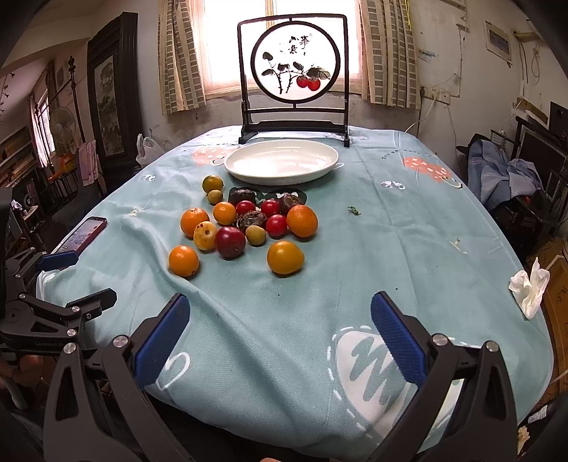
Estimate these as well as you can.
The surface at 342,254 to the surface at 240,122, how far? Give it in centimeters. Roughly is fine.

Roughly 133 centimeters in a straight line.

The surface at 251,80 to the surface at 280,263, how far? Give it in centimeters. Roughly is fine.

Roughly 136 centimeters in a straight line.

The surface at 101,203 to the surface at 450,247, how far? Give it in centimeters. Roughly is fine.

Roughly 75 centimeters in a straight line.

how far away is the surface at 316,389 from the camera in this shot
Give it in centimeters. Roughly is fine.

That's 13 centimeters.

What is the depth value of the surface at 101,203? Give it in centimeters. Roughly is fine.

The camera is 42 centimeters from the surface at 101,203.

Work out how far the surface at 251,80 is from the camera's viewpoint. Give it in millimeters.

I'd say 1139 millimeters.

